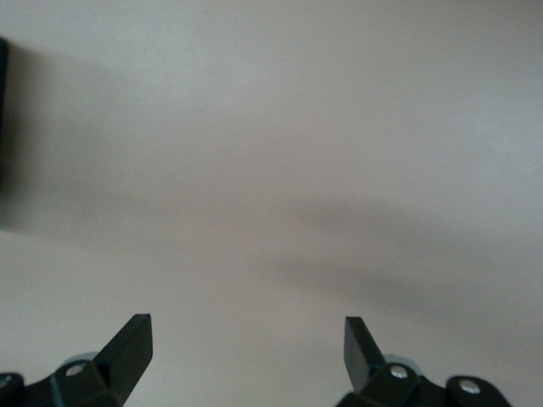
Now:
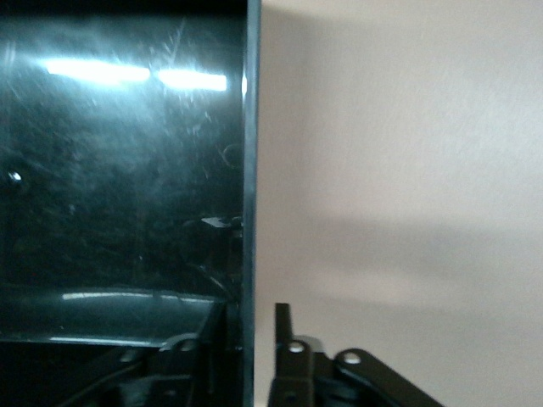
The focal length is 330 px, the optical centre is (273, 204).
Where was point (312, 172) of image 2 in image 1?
[420, 204]
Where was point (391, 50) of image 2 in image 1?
[467, 153]
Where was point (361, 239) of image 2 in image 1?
[437, 237]
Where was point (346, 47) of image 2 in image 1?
[447, 150]
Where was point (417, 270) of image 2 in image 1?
[461, 254]
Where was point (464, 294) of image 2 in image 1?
[481, 268]
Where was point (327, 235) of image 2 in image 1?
[422, 233]
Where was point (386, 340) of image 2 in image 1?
[441, 285]
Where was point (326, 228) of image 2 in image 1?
[422, 230]
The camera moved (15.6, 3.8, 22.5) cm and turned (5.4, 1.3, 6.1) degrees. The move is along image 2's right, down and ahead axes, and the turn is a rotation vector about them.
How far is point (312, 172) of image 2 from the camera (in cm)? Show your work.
Match in image 1: (420, 204)
Lens distortion: small
Corrected for the turn = (420, 204) rotated by (-5.4, -1.3, -6.1) degrees = (412, 220)
Shift in x = 412 − 312 = 100 px
Pixels from centre = 412 − 273 = 139 px
Depth = (focal length × move right − pixels from centre × move ahead) / shift = (330 × 15.6 − 139 × 22.5) / 100 = (5148 − 3127.5) / 100 = 2020.5 / 100 = 20.2 cm
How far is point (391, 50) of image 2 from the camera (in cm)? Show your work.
Match in image 1: (467, 153)
Lens distortion: small
Corrected for the turn = (467, 153) rotated by (-5.4, -1.3, -6.1) degrees = (450, 166)
Shift in y = 166 − 50 = 116 px
Pixels from centre = 166 − 204 = -38 px
Depth = (focal length × move down − pixels from centre × move ahead) / shift = (330 × 3.8 − (-38) × 22.5) / 116 = (1254 − (-855)) / 116 = 2109 / 116 = 18.2 cm
